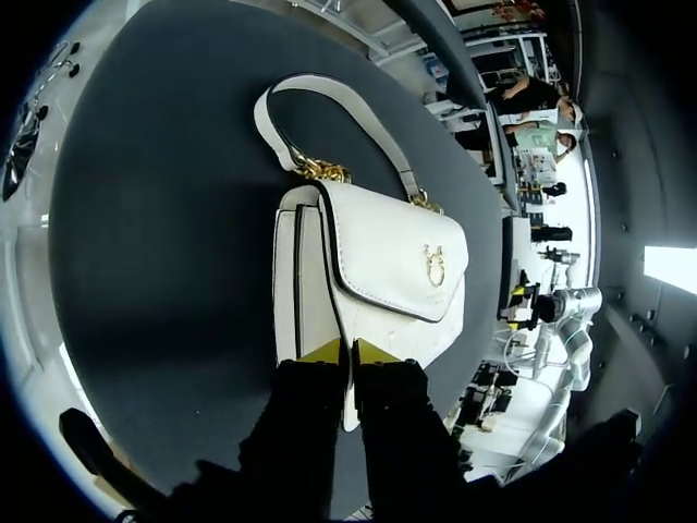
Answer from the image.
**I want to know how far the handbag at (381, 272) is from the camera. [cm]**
I'd say 12.1cm.

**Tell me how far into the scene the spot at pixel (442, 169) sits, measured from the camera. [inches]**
Its depth is about 12.7in.

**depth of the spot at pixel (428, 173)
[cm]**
Estimated at 28.4cm.

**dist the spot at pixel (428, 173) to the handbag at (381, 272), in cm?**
approx 22.3cm

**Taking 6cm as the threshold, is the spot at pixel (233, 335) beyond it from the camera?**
yes

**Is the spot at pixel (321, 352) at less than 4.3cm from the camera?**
no

